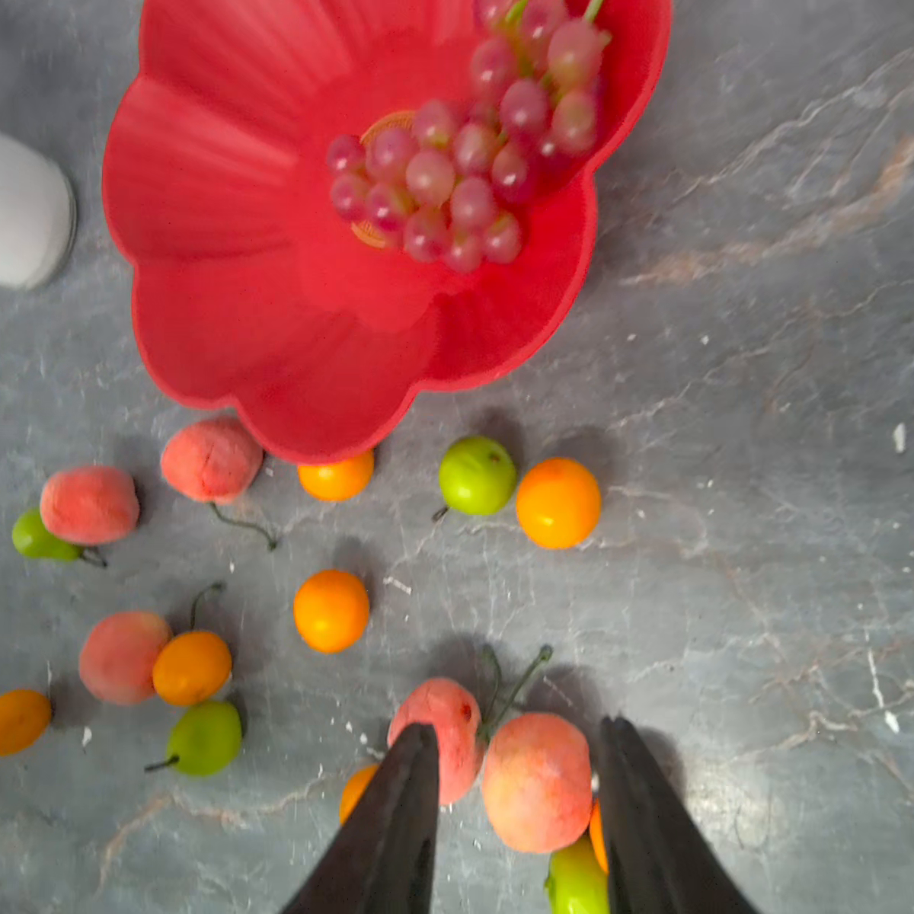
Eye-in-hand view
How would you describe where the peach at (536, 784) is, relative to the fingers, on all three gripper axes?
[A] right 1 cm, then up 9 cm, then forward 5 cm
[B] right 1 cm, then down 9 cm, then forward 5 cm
B
